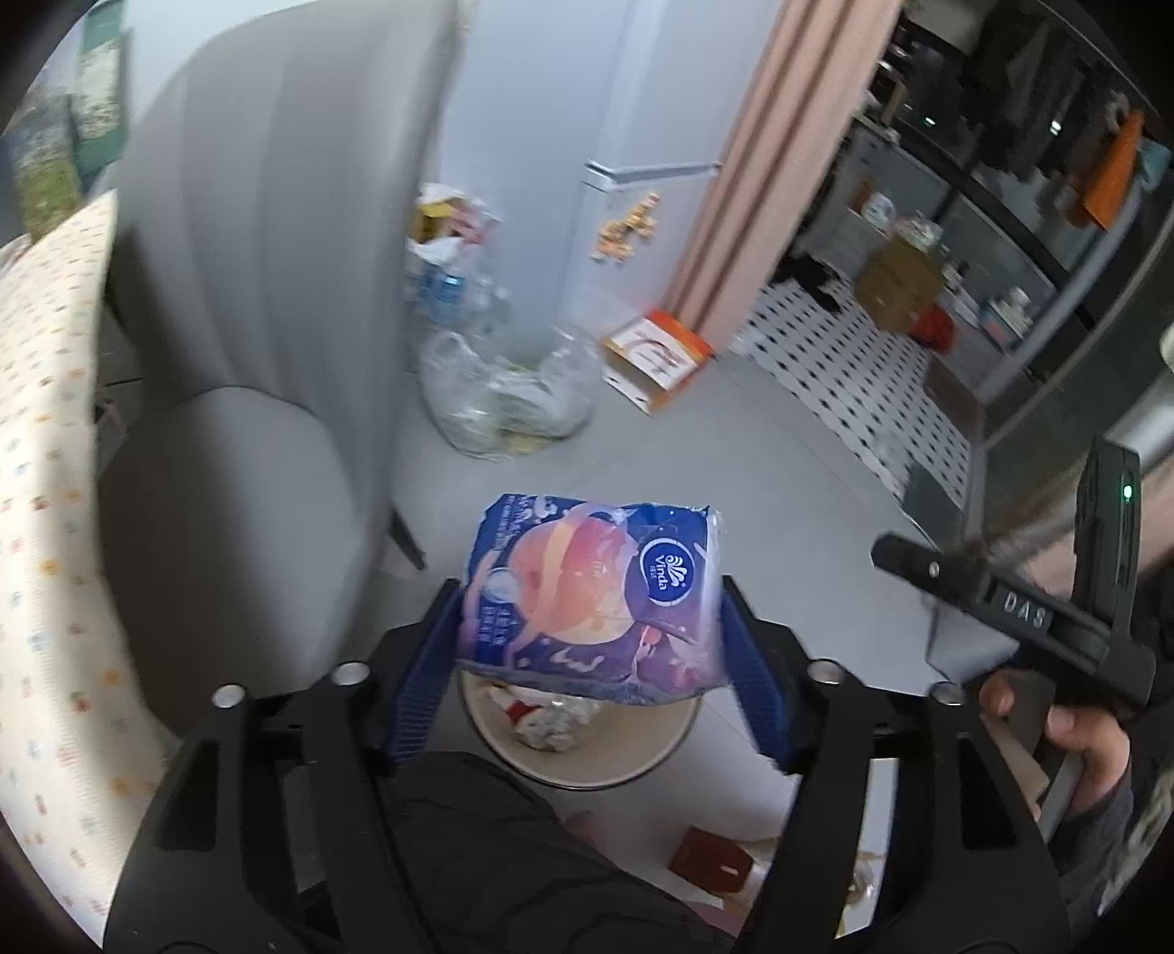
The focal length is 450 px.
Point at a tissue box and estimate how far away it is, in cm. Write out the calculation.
Location: (596, 601)
Endpoints: (465, 591), (718, 609)
Size in the image = sqrt((718 - 465)**2 + (609 - 591)**2) = 254 px
Real size ~ 6.5 cm
Depth = focal length * real size / size in the image = 450 * 6.5 / 254 = 11.5 cm
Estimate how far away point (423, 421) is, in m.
0.990
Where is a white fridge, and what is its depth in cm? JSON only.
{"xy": [577, 111], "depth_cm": 60.2}
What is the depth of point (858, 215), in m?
1.877
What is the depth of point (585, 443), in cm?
106.0
